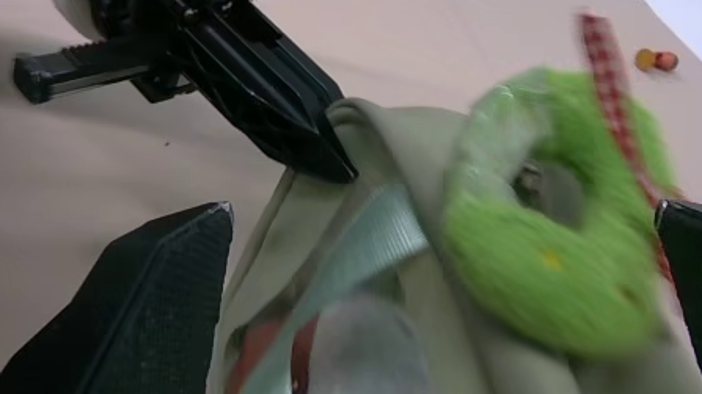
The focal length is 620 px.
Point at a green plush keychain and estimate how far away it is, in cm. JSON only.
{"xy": [575, 288], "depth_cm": 12.0}
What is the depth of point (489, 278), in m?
0.125
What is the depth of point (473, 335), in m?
0.135
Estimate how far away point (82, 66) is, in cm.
17.2
